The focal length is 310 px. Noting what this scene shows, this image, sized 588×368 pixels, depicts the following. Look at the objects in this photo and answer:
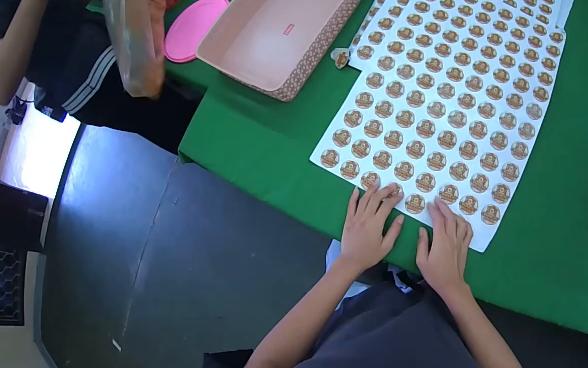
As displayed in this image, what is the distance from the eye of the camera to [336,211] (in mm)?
493

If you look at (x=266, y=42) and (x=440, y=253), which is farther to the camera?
(x=266, y=42)

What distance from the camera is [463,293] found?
0.36 m

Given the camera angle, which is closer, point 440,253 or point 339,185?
point 440,253

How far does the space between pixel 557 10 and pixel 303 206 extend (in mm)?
668

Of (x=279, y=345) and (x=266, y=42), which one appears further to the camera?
(x=266, y=42)

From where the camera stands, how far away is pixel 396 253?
438 mm

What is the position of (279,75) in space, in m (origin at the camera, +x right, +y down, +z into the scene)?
(-0.032, -0.194, 0.542)

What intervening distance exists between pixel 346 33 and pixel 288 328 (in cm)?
51.2

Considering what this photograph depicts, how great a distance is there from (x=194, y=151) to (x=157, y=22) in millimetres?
352

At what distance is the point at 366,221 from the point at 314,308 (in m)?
0.15

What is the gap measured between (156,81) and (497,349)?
2.736ft

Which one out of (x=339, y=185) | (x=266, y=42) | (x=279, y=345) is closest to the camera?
(x=279, y=345)

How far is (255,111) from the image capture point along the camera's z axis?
1.883 feet

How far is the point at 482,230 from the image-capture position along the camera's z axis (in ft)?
1.31

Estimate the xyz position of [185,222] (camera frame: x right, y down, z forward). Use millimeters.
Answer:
(-581, 208, 1563)

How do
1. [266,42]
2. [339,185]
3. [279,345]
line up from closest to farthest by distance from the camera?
[279,345] < [339,185] < [266,42]

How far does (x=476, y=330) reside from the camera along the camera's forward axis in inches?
12.84

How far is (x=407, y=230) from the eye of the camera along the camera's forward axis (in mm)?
441

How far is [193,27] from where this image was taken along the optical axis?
703 mm

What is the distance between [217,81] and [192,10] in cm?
29.5

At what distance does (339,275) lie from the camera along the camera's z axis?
1.371 feet

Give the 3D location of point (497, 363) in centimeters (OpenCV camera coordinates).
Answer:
(24.0, 24.5, 28.5)
